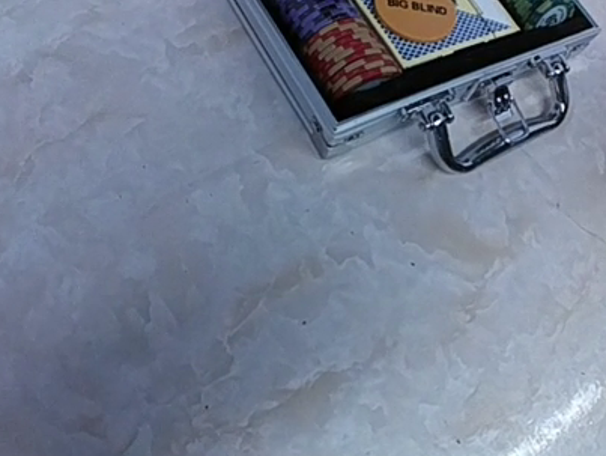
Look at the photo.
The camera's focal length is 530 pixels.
Determine whether the spot at 17,224 or the spot at 487,30 is closer to the camera.
spot at 17,224

From where this photo was taken, how far away is the spot at 247,125? Report lengths in cm. Roughly is fine. Digits only.
27

distance camera the spot at 475,146
Report lengths in cm. Roughly is fine. Digits only.
28

Is the spot at 11,94 nearer than 64 cm to the camera or not? (Y/N)
Y.

For this image, determine the depth of the spot at 423,47. Report lengths in cm. Roughly is fine. Digits only.
27

Where along the depth axis is the spot at 411,324, counting from the camera? Report lengths in cm. Roughly is fine. Digits only.
25

